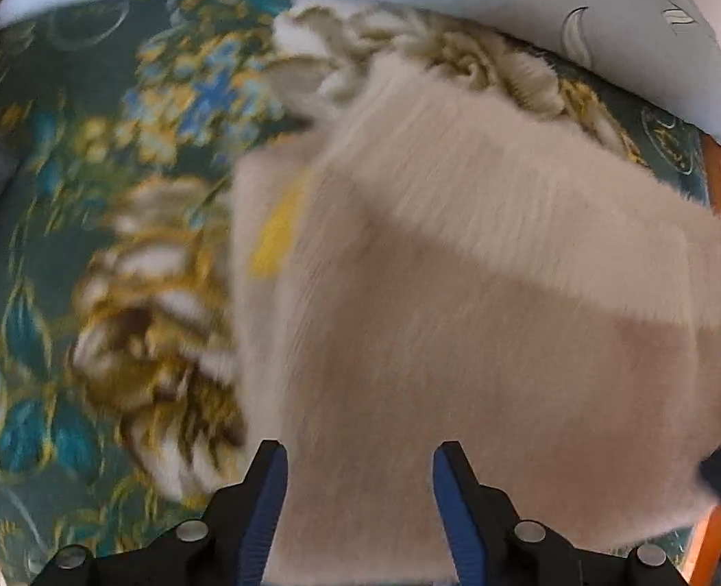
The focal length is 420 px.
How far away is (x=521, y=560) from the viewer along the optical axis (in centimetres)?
6.3

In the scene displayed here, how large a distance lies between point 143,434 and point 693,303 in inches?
12.84

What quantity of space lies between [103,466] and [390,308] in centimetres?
19.4

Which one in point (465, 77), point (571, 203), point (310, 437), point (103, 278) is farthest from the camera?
point (465, 77)

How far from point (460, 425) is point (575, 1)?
32.9cm

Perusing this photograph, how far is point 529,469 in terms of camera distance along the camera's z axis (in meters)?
0.15

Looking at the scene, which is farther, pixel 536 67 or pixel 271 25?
pixel 536 67

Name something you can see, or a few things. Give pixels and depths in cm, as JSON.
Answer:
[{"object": "green floral blanket", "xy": [88, 284], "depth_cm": 20.5}, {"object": "beige fuzzy garment", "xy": [486, 338], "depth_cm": 15.2}]

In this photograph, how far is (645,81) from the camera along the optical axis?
295 millimetres

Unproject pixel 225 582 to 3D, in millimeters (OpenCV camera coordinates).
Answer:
(-24, 51, 59)

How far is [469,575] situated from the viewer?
0.225 ft

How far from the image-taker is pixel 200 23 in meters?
0.23

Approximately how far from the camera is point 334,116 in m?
0.25

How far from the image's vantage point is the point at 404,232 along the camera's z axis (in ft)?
0.48

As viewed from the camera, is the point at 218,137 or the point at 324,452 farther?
the point at 218,137

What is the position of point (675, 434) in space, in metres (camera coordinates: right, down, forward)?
(0.180, 0.075, 0.180)

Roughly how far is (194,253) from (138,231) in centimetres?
3.7

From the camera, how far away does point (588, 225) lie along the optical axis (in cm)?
16.9
